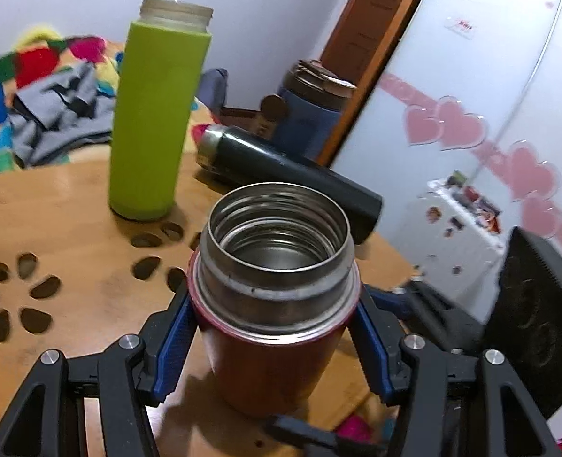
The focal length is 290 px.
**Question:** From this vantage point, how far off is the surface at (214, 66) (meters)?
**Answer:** about 1.822 m

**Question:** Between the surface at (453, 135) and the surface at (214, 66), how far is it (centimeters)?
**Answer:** about 164.6 cm

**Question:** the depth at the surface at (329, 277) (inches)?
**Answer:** about 3.1 in

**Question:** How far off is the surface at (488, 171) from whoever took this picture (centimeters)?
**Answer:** about 104.7 cm

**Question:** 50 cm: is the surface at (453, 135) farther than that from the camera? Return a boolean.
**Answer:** true

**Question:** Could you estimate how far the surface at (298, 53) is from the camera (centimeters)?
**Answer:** about 217.6 cm

